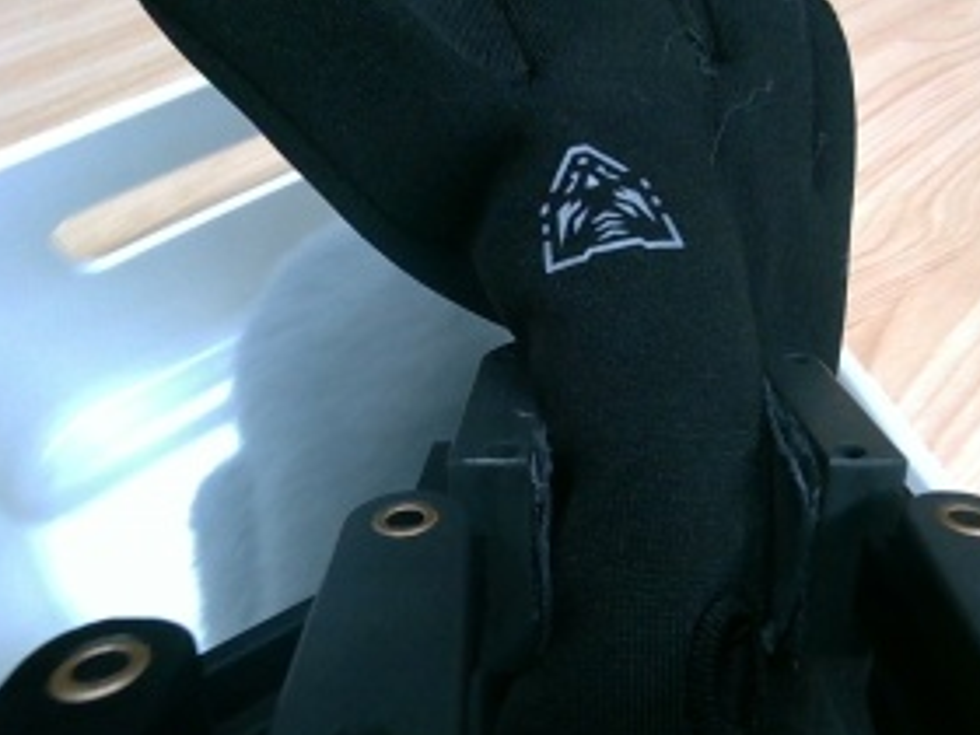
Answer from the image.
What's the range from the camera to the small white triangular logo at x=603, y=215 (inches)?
It's roughly 3.8 in from the lens.
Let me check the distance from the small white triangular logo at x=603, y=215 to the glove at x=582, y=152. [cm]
Roughly 1.0 cm.
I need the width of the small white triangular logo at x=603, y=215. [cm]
That'd be about 1.5 cm.
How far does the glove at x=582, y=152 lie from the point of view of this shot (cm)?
Roughly 9.9 cm.
